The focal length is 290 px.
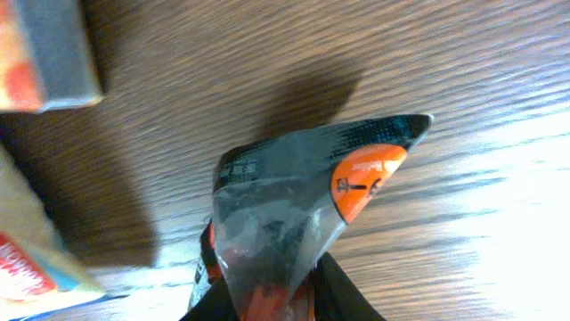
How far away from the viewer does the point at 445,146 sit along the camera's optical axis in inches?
3.48

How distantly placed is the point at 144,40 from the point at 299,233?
3.26 inches

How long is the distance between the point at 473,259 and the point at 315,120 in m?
0.071

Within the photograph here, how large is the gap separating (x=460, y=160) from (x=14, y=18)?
0.133 metres

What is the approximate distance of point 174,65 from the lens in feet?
0.323

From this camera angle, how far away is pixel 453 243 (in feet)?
0.318

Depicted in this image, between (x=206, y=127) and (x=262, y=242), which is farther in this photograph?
(x=206, y=127)

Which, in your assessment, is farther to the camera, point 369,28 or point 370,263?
point 370,263

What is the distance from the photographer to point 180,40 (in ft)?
0.313

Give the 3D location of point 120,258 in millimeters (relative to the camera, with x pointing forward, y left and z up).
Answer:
(131, 74, -45)

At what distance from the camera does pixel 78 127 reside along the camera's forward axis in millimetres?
114

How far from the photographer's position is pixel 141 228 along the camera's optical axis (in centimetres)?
12.3

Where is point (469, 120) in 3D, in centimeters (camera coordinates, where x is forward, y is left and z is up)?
(8.5, -5.5, 1.2)

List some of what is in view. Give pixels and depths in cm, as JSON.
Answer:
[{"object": "packet", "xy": [294, 196], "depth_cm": 6.8}]

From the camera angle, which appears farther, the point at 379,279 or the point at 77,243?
the point at 77,243

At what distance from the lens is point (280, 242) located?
0.067 m

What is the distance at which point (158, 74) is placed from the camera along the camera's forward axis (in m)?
0.100

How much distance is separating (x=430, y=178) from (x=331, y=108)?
0.128 ft
